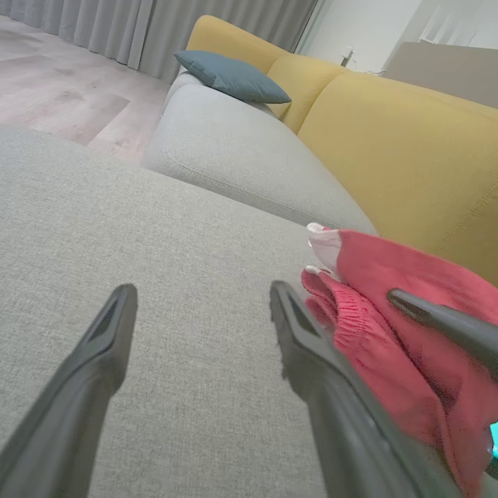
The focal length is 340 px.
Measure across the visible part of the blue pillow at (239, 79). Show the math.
Physical size ≈ 66.3 cm
Opposite edges: (175, 52), (290, 101)
Size in pixels = sqrt((290 - 175)^2 + (101 - 52)^2) = 125 px
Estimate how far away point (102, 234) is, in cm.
29.1
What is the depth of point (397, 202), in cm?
82.4
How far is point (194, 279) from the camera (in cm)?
28.9
